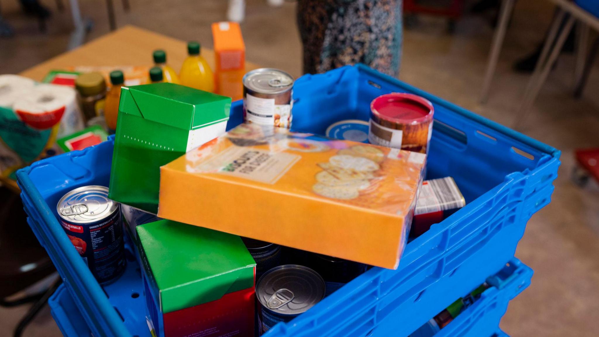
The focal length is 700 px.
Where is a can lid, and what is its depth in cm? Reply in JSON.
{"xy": [290, 289], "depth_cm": 76.5}
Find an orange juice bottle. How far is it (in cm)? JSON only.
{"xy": [113, 99], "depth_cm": 118.9}
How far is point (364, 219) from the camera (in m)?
0.703
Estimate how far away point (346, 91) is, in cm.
107.5
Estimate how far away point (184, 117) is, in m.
0.787
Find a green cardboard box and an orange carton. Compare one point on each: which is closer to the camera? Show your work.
Green cardboard box: pixel (160, 135), depth ~ 79.9 cm
Orange carton: pixel (298, 192), depth ~ 71.8 cm
Depths: 71.8 < 79.9
Answer: orange carton
